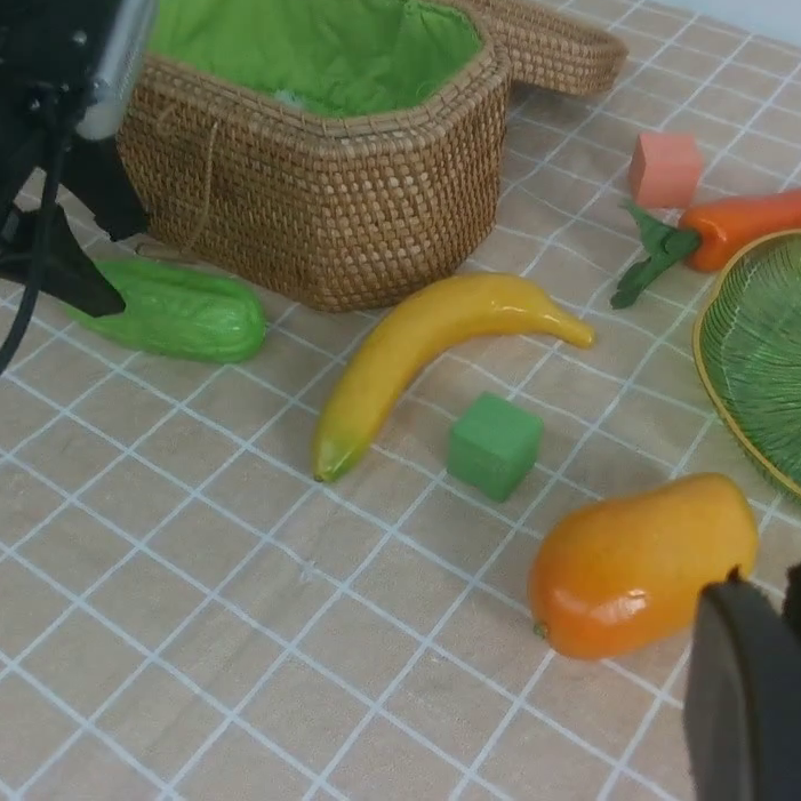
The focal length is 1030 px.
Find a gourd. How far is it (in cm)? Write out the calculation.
Position in the image: (192, 317)
Edges: (161, 354), (180, 266)
Span in pixels = sqrt((180 - 161)**2 + (354 - 266)**2) = 90 px
Physical span ~ 5.0 cm
Depth = focal length * physical span / span in pixels = 1030 * 5.0 / 90 = 57.2 cm
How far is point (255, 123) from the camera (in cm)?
53.5
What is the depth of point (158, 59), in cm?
56.3
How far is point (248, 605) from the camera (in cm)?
48.2
